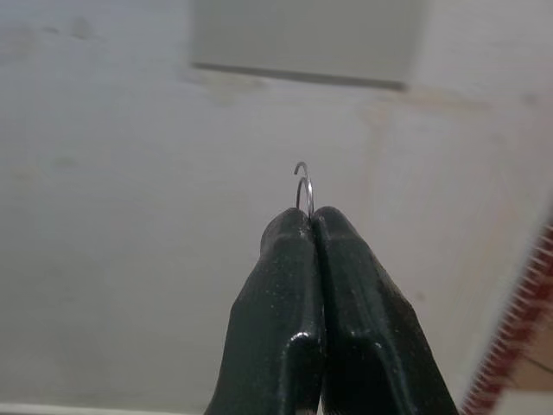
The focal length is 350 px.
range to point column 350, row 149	52.1 centimetres
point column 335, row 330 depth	6.0 centimetres
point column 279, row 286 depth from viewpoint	6.3 centimetres
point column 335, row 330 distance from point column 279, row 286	1.2 centimetres
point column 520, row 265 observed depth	59.5 centimetres
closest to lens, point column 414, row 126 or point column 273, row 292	point column 273, row 292
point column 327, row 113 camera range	50.2 centimetres
